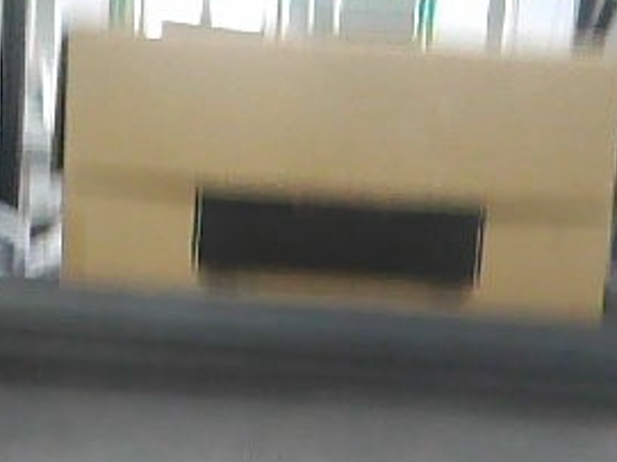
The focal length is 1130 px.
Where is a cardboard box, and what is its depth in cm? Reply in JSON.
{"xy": [183, 124], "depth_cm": 91.0}
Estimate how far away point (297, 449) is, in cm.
78.2
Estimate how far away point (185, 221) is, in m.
0.924
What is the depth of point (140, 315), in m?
0.906
